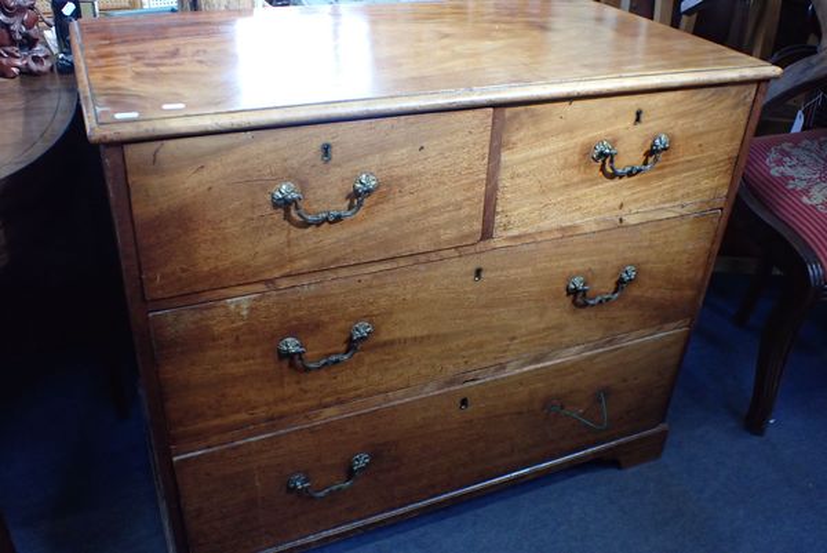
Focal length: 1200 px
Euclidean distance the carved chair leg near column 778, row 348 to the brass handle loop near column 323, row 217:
102cm
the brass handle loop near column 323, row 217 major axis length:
14cm
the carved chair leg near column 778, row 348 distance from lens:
225cm
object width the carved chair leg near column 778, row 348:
5cm
